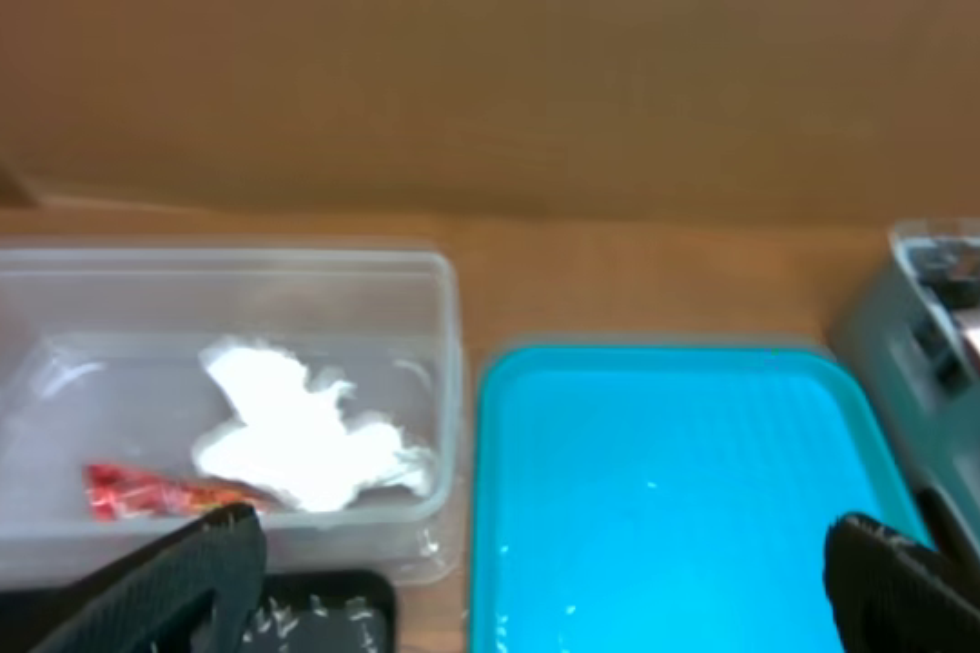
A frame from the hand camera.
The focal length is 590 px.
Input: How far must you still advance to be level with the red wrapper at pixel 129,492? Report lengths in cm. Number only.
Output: 20.4
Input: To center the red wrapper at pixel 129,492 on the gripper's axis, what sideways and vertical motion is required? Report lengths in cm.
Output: left by 25.6, down by 17.4
